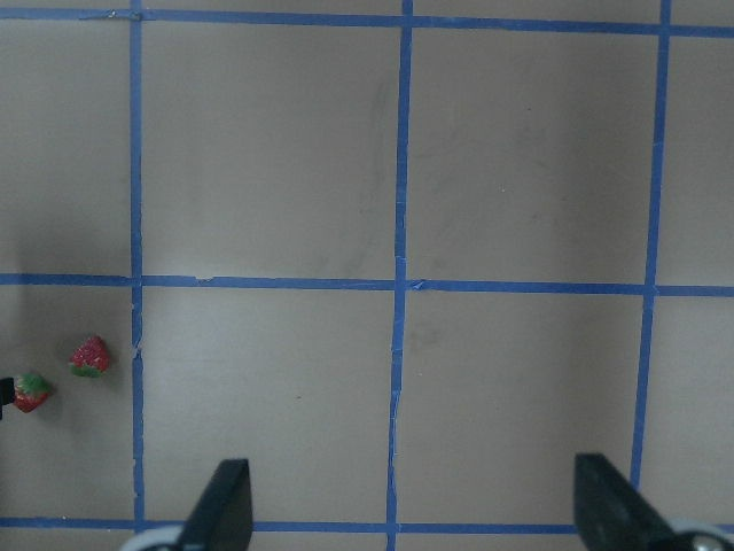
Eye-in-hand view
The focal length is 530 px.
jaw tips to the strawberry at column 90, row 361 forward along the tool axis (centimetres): 30.6
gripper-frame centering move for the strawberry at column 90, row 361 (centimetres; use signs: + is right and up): (-26.3, -4.9)
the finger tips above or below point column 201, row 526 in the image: above
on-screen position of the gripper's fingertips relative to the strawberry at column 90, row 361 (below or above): below
